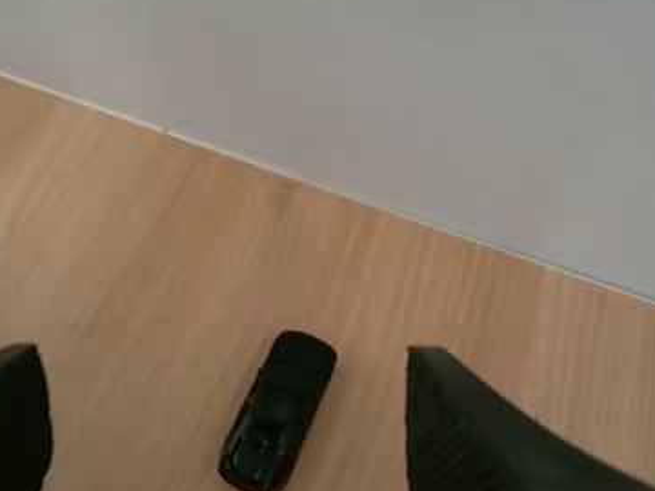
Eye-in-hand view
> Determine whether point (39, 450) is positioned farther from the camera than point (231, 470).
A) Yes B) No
B) No
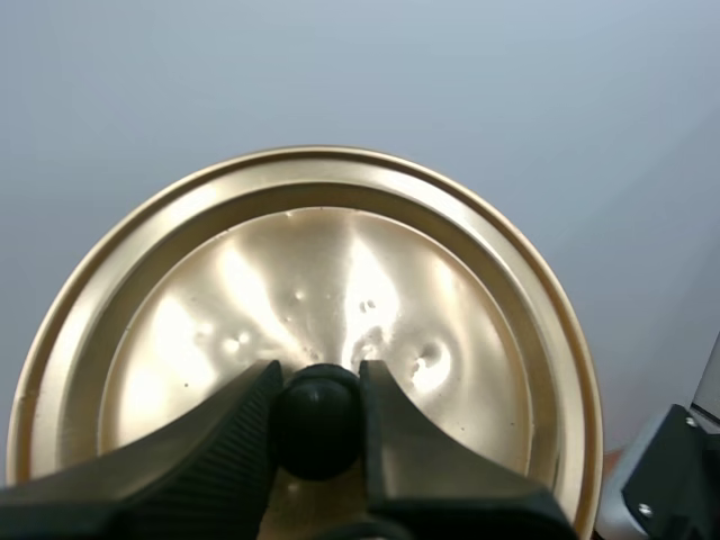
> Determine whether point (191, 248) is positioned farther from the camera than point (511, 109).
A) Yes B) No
B) No
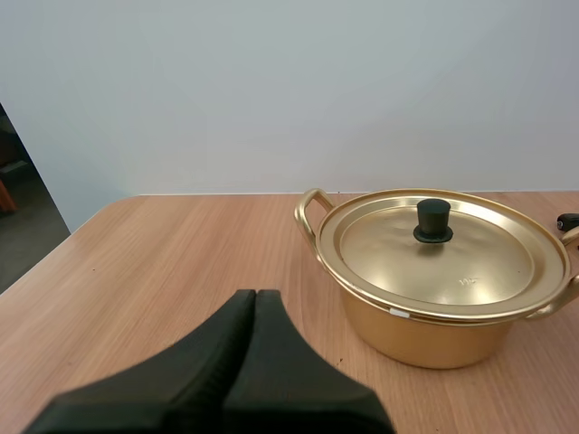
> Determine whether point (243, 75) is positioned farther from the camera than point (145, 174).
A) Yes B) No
B) No
